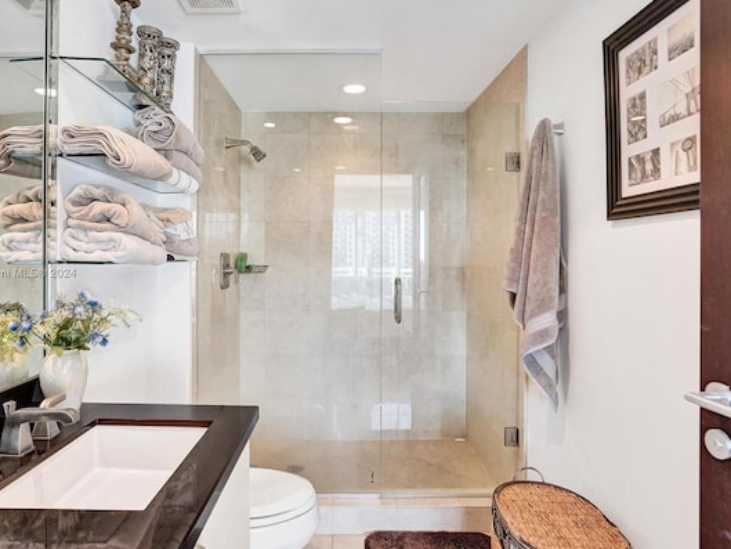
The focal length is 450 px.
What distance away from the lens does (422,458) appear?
2711 mm

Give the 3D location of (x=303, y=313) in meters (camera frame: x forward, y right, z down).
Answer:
(2.76, -0.38, 0.24)

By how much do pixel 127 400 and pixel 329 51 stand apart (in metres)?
1.82

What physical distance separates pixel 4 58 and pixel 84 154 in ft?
0.94

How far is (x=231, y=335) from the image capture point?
2589 mm

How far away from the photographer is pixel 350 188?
2731 mm

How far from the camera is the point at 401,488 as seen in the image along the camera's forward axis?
7.76ft

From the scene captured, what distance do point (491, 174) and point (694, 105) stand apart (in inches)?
55.7

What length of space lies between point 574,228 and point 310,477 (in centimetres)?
186

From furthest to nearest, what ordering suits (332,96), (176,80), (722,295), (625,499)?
(332,96) → (176,80) → (625,499) → (722,295)

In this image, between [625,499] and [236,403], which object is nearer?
[625,499]

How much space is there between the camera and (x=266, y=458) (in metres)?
2.61

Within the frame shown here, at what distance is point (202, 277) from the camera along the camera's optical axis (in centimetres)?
218

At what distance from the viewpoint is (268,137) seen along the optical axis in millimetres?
2632

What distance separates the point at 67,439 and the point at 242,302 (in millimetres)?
1642

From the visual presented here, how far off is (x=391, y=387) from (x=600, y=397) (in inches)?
56.3

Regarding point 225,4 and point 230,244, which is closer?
point 225,4

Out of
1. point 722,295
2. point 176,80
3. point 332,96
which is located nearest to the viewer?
point 722,295

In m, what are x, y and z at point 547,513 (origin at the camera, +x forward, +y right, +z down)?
(1.49, 0.58, 0.77)

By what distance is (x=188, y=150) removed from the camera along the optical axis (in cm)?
168

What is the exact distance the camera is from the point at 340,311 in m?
2.78

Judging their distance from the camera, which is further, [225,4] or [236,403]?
[236,403]

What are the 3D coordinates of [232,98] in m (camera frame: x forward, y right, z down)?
(2.39, -0.71, -0.94)
